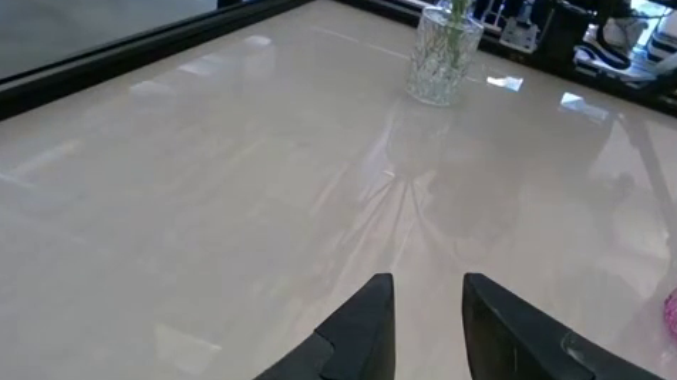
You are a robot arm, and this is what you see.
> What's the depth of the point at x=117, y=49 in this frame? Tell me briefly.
About 0.418 m.
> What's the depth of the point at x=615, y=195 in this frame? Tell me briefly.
About 0.406 m.
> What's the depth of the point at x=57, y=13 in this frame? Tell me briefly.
About 2.848 m.
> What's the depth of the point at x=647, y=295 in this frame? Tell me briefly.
About 0.299 m.
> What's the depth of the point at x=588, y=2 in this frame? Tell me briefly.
About 0.597 m.
